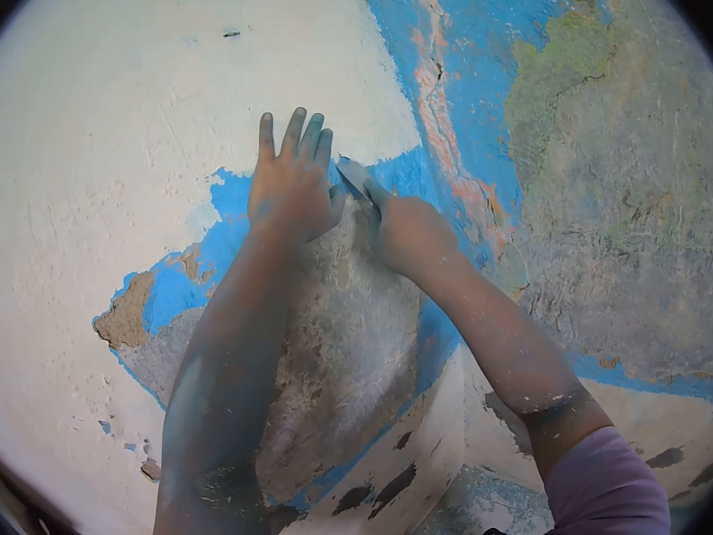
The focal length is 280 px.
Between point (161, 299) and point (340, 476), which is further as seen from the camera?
point (340, 476)

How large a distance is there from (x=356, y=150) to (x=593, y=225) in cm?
40.8

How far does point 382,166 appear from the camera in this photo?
41.1cm

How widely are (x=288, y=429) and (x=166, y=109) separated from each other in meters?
0.409

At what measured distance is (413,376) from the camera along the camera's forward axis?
542 mm

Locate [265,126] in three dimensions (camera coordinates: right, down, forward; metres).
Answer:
(-0.098, -0.154, 0.259)

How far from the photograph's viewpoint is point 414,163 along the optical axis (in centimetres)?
47.2

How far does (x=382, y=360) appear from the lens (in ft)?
1.501

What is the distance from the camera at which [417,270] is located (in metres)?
0.258

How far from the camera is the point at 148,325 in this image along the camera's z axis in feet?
0.633

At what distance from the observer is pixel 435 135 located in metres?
0.456

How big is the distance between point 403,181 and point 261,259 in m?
0.321

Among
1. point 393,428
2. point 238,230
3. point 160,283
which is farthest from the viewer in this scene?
point 393,428

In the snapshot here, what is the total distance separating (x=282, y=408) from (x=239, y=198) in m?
0.261

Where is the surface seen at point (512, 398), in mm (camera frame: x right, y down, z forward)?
(164, 134, 228)

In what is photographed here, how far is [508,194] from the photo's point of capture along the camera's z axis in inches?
16.52

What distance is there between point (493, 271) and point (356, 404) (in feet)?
1.236

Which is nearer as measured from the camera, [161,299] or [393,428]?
[161,299]

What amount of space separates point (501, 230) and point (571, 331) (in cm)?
28.0

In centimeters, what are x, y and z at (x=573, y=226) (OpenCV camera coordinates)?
(37.0, -7.3, 35.5)

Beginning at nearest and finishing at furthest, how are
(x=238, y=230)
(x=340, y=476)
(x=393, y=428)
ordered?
(x=238, y=230) < (x=340, y=476) < (x=393, y=428)

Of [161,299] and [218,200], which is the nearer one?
[161,299]

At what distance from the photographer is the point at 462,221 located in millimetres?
519
